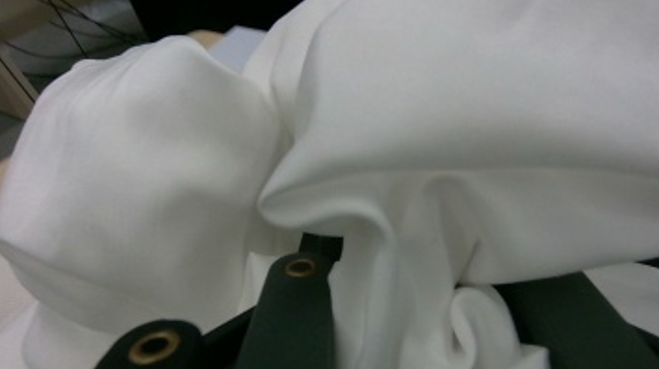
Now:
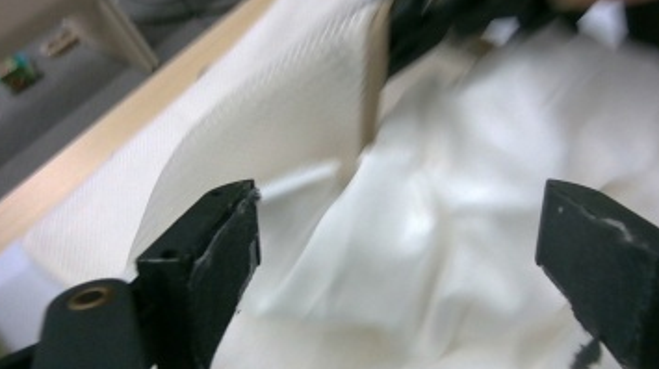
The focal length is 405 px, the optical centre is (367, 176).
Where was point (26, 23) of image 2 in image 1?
out of view
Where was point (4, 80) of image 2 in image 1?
out of view
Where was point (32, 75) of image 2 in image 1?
out of view
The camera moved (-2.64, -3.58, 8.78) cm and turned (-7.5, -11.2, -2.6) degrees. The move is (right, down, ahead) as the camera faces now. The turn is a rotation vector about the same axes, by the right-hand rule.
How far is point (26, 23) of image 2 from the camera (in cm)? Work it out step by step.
In image 1: out of view, so can't triangulate
Estimated depth ≈ 138.5 cm
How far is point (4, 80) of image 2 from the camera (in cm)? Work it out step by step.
In image 1: out of view, so can't triangulate
Estimated depth ≈ 184.3 cm
